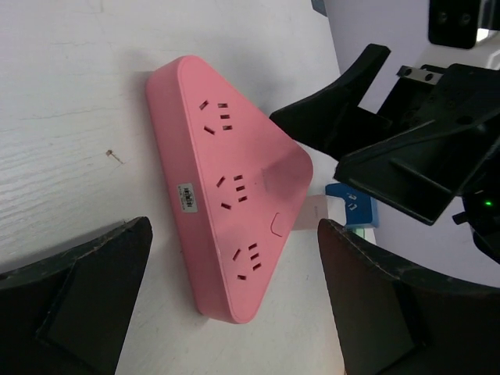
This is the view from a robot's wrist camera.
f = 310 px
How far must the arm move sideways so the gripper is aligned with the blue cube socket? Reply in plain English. Maybe 6.2 inches right.
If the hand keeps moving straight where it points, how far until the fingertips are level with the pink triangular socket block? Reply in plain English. Roughly 1.5 inches ahead of the tips.
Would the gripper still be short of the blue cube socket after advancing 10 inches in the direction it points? No
